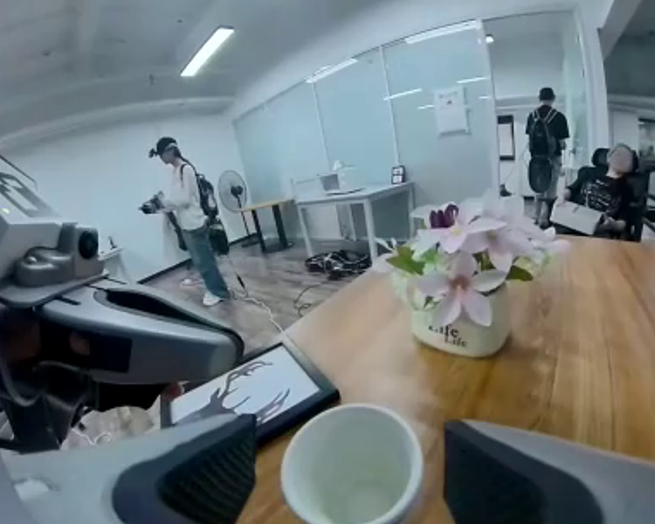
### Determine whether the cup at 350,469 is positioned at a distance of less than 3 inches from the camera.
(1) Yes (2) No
2

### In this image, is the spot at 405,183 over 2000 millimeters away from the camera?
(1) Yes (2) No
1

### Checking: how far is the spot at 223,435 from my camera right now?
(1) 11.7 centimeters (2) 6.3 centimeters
2

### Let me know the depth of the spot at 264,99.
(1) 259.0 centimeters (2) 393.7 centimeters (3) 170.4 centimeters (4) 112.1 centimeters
2

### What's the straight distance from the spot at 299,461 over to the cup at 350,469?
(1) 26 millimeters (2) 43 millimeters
2

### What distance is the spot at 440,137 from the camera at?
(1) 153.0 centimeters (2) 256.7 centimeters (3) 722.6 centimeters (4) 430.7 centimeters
2

